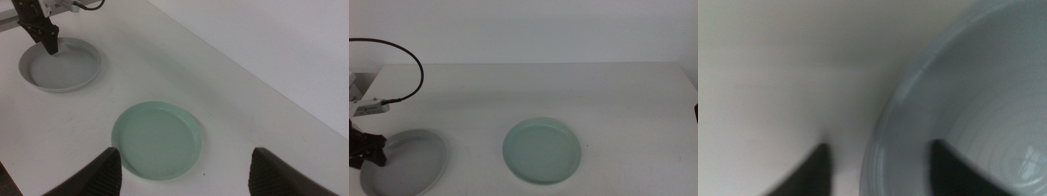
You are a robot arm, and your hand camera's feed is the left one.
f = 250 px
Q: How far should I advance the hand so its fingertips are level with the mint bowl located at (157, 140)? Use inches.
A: 14.1 inches in the pointing direction.
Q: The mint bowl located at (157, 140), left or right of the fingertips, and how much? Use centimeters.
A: It comes to 4.5 centimeters to the left.
